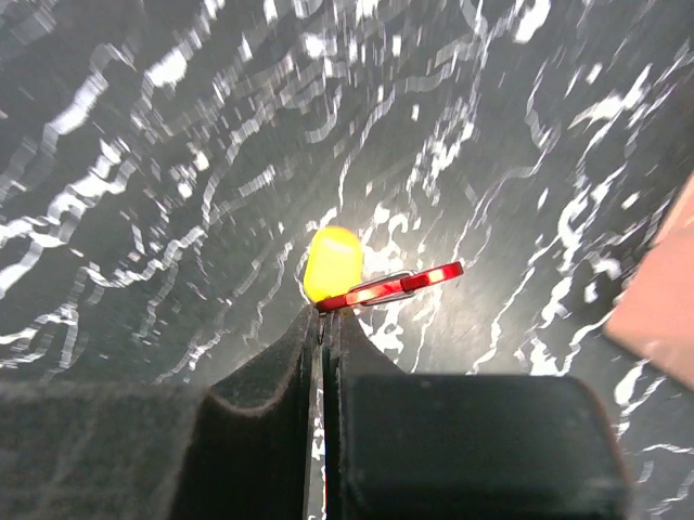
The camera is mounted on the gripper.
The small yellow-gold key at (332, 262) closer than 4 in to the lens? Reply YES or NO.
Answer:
NO.
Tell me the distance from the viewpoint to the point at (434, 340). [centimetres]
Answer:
~27.5 cm.
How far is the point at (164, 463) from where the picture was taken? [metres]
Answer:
~0.030 m.
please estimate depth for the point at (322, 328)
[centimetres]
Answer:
~11.6 cm.
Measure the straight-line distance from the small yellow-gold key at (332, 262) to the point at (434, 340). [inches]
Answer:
~5.0 in.
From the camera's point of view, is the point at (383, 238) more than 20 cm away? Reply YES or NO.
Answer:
YES.
